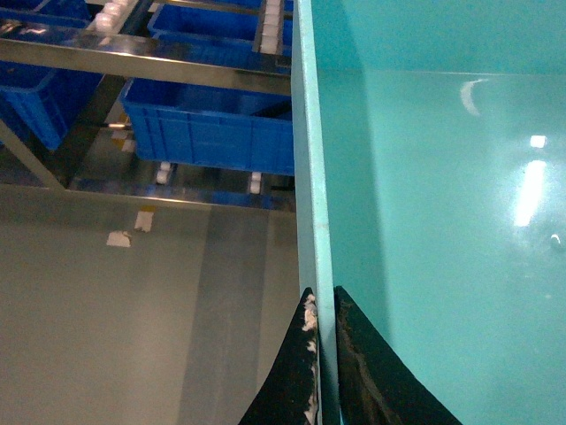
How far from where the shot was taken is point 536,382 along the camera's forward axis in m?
0.176

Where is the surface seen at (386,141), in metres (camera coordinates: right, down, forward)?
(0.056, -0.046, 0.205)

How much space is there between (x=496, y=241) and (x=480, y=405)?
0.279 feet

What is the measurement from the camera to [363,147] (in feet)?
0.664

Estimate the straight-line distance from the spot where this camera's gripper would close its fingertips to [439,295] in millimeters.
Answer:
110

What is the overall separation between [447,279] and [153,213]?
1047mm

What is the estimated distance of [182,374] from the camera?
90.6 centimetres

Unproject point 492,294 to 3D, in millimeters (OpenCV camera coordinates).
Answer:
(107, 39, 187)

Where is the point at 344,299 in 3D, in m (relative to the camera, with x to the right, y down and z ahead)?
(0.013, 0.019, 0.086)

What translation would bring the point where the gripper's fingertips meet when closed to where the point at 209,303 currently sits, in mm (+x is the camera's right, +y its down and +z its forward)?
(-230, 205, 894)

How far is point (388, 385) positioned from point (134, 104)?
0.801 m

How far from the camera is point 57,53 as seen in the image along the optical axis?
0.464 meters

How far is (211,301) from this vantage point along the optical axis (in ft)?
3.272

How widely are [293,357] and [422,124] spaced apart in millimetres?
180

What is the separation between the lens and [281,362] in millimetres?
70

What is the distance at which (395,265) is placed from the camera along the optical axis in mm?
186

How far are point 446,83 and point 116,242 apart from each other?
1039 mm

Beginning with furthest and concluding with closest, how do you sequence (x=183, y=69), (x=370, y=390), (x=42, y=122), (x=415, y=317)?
(x=42, y=122), (x=183, y=69), (x=415, y=317), (x=370, y=390)

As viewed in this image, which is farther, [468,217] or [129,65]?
[129,65]

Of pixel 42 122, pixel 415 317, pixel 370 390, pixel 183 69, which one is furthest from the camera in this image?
pixel 42 122

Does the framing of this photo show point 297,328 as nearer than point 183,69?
Yes

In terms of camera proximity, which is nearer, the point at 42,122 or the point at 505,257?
the point at 505,257

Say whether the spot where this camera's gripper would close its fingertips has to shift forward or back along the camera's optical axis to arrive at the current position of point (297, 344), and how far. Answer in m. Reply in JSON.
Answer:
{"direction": "back", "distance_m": 0.027}

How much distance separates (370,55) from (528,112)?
0.105 metres

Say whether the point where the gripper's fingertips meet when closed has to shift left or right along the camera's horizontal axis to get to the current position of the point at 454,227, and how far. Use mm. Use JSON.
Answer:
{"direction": "right", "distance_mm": 82}

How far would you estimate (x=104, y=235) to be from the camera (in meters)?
1.054

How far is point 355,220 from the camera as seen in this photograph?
191 millimetres
